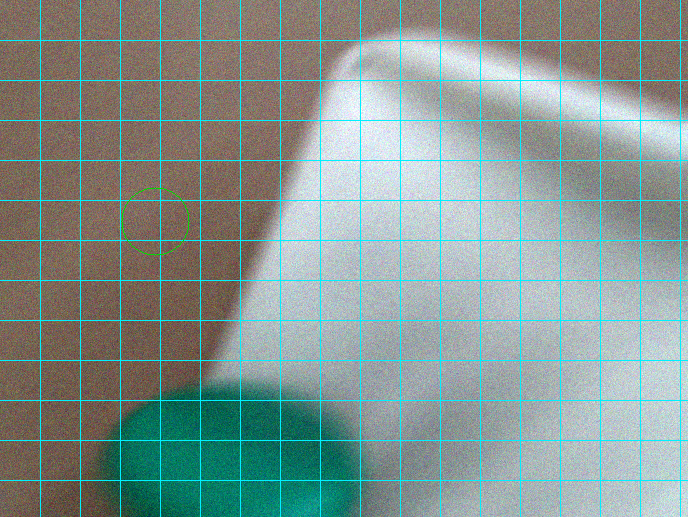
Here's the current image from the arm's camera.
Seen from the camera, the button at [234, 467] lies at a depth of 12.6 centimeters.
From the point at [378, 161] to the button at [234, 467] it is 12.6 centimeters.
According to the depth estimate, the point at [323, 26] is 23.7 centimeters from the camera.
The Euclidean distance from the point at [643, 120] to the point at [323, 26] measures 8.6 centimeters.
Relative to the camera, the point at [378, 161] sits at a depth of 23.6 centimeters.
